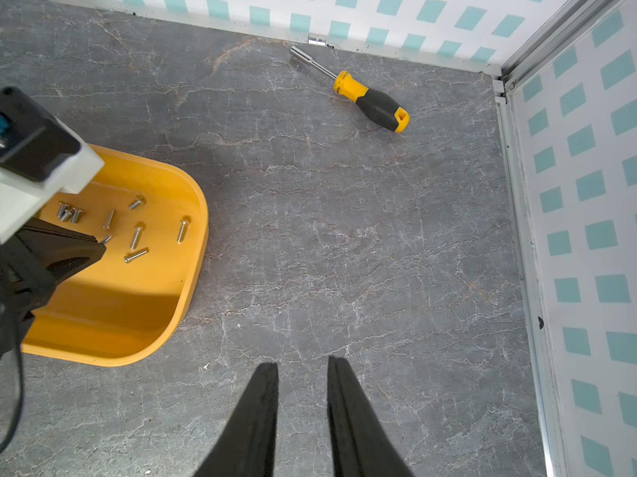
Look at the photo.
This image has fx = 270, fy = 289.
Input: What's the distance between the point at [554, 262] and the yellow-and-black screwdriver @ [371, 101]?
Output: 34.5 centimeters
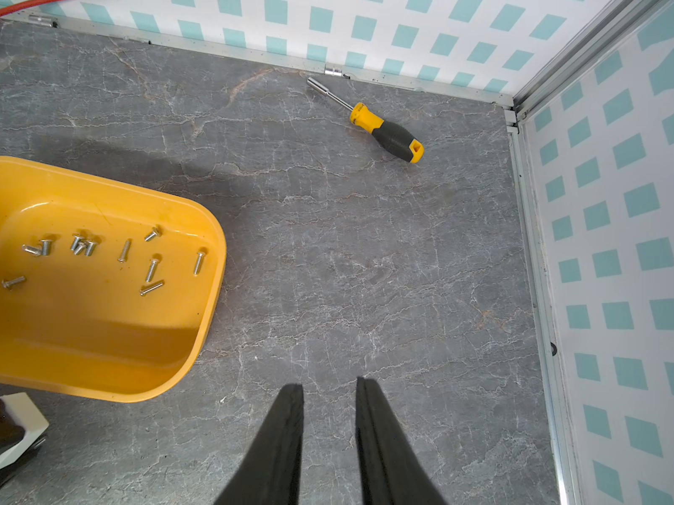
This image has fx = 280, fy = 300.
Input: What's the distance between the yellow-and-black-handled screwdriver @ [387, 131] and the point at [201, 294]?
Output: 30.0 centimeters
